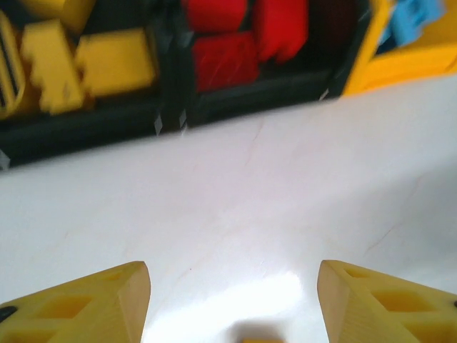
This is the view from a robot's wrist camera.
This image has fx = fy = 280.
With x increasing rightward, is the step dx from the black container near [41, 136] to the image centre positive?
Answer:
yes
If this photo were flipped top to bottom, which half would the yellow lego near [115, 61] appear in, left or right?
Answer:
left
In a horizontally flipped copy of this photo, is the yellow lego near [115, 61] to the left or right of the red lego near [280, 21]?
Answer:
right
